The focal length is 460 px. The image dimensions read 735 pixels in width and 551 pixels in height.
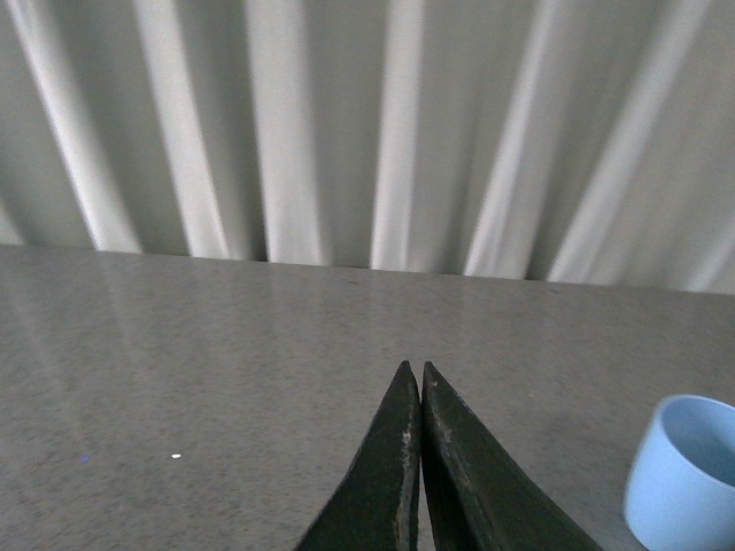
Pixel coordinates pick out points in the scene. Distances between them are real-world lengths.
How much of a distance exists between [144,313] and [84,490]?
24.0 centimetres

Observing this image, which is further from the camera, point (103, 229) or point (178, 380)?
point (103, 229)

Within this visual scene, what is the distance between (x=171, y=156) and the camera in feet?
1.950

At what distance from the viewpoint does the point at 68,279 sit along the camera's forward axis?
24.35 inches

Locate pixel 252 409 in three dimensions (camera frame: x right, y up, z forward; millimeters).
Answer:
(-110, -120, 437)

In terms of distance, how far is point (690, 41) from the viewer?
462 millimetres

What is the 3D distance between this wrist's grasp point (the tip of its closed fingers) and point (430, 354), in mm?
419

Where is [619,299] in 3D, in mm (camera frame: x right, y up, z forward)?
(343, -22, 618)

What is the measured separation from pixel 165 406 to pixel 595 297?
0.543 metres

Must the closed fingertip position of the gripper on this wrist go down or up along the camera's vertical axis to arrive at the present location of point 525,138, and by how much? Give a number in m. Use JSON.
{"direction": "up", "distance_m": 0.190}

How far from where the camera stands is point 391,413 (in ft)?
0.263

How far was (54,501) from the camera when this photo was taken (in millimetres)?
354

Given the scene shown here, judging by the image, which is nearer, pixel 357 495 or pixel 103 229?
pixel 357 495

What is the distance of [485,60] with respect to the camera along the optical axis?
532mm

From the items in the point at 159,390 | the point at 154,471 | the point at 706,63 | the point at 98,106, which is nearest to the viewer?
the point at 154,471

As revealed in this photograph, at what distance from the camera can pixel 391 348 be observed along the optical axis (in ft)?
1.698

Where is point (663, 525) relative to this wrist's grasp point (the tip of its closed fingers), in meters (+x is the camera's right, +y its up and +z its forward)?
(0.195, -0.145, 0.211)

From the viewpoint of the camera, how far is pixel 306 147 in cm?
56.6

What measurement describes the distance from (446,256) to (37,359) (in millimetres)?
523

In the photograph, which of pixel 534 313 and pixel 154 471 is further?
pixel 534 313

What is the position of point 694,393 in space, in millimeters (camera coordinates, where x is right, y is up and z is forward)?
(342, -115, 474)

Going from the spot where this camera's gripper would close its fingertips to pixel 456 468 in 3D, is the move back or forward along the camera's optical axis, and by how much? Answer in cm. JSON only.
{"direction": "back", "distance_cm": 3.3}

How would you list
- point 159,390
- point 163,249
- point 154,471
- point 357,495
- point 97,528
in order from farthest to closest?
point 163,249, point 159,390, point 154,471, point 97,528, point 357,495

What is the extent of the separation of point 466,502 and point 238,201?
0.627 metres

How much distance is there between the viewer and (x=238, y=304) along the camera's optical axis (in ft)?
1.903

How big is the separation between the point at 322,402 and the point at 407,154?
30.6 centimetres

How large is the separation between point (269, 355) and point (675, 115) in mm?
532
